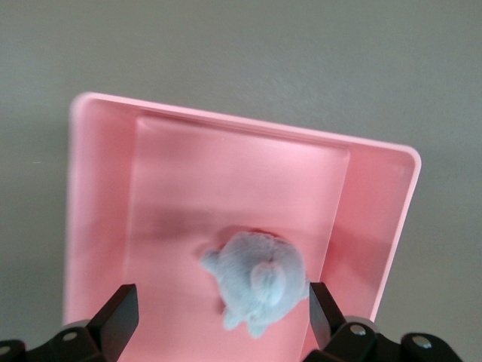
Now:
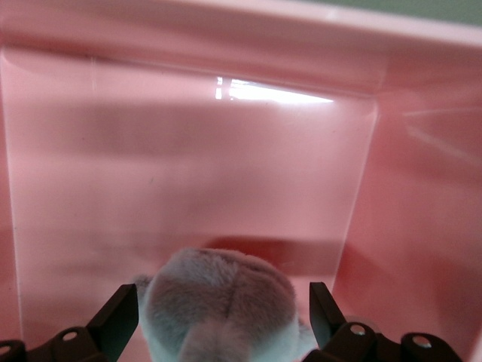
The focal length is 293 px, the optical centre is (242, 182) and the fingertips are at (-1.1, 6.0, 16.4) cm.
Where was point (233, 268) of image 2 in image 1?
[271, 241]
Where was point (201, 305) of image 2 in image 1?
[257, 258]
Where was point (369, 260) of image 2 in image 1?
[347, 233]
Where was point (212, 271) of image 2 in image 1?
[260, 242]
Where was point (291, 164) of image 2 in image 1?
[300, 183]
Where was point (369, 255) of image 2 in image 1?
[348, 230]
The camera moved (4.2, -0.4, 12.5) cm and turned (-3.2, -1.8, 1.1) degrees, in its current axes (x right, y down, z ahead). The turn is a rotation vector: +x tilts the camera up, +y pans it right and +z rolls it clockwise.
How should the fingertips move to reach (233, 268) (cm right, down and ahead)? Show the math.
Match in image 1: (271, 241)
Lens distortion: small
With the camera's turn undone = (271, 241) rotated by (3.2, 1.8, -1.1) degrees = (281, 224)
Parallax in x = 281 − 233 = 48 px
Pixels from centre = 281 − 242 = 39 px
Depth = (focal length × move right − pixels from centre × move ahead) ÷ parallax = (293 × 4.2 − 39 × 12.5) ÷ 48 = (1230.6 − 487.5) ÷ 48 = 743.1 ÷ 48 = 15.5 cm
Right of the camera = (x − centre x) × depth ÷ focal length = (233 − 242) × 15.5 ÷ 293 = -0.5 cm
Down from the camera = (y − centre y) × depth ÷ focal length = (268 − 182) × 15.5 ÷ 293 = 4.5 cm
From the fingertips = (right, down, depth) − fingertips = (-0.5, 4.5, 15.5) − (-1.1, 6.0, 16.4) = (0.6, -1.5, -0.9) cm
Between the fingers? maybe
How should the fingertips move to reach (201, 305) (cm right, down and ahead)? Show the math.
Match in image 1: (257, 258)
Lens distortion: small
With the camera's turn undone = (257, 258) rotated by (3.2, 1.8, -1.1) degrees = (267, 241)
Parallax in x = 267 − 201 = 66 px
Pixels from centre = 267 − 242 = 25 px
Depth = (focal length × move right − pixels from centre × move ahead) ÷ parallax = (293 × 4.2 − 25 × 12.5) ÷ 66 = (1230.6 − 312.5) ÷ 66 = 918.1 ÷ 66 = 13.9 cm
Right of the camera = (x − centre x) × depth ÷ focal length = (201 − 242) × 13.9 ÷ 293 = -1.9 cm
Down from the camera = (y − centre y) × depth ÷ focal length = (305 − 182) × 13.9 ÷ 293 = 5.8 cm
From the fingertips = (right, down, depth) − fingertips = (-1.9, 5.8, 13.9) − (-1.1, 6.0, 16.4) = (-0.8, -0.2, -2.5) cm
Between the fingers? yes
